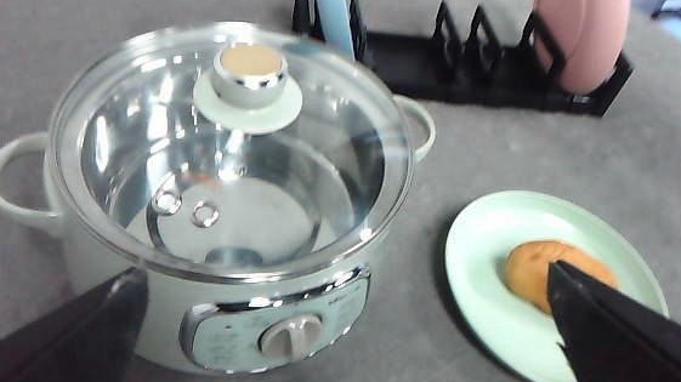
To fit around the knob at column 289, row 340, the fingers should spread 0.037 metres.
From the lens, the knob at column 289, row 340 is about 0.326 metres away.
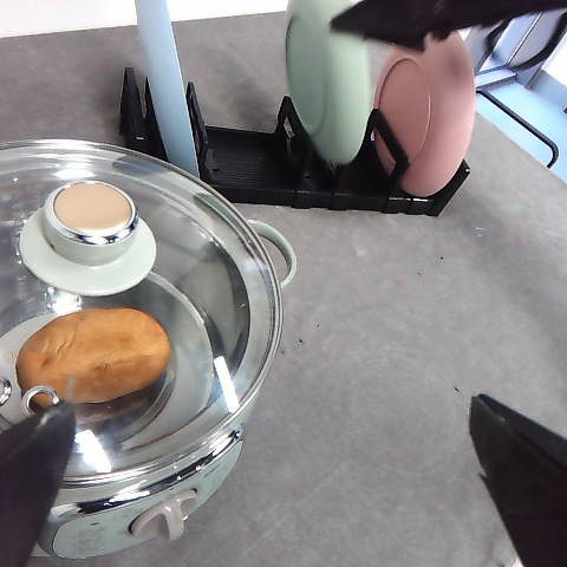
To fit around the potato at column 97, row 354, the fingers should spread 0.061 metres.
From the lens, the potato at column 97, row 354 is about 0.335 metres away.
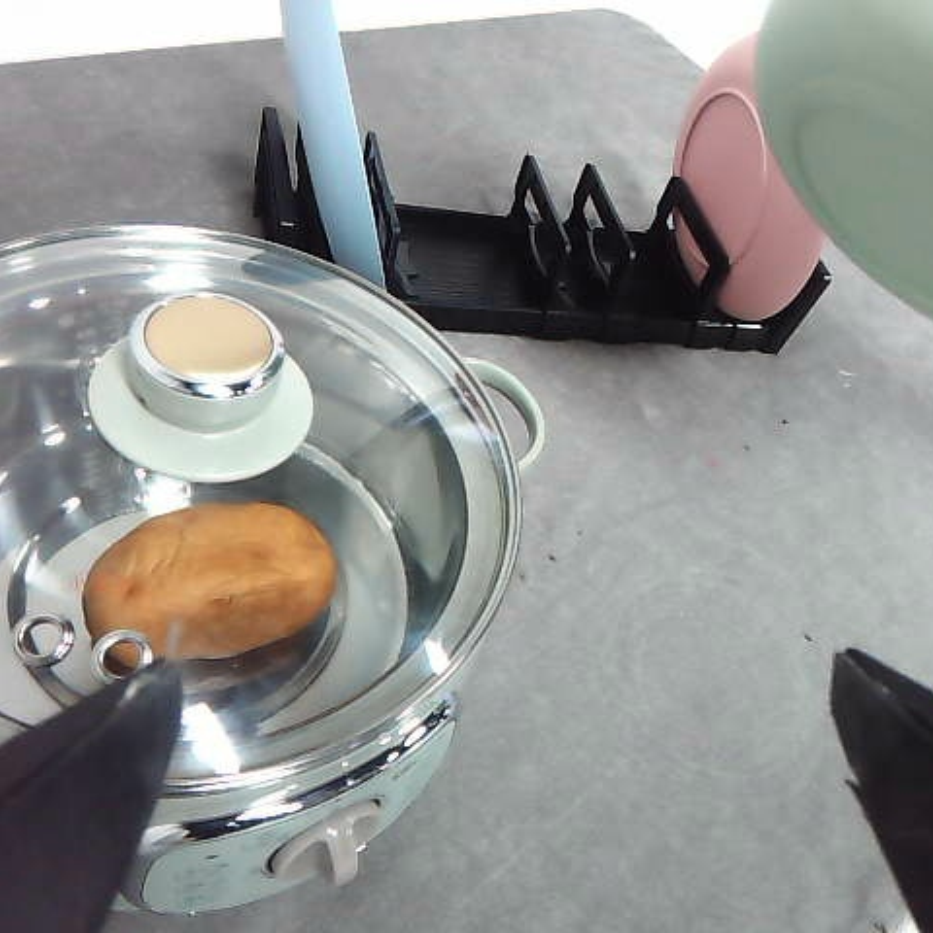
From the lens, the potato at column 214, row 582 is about 0.335 metres away.
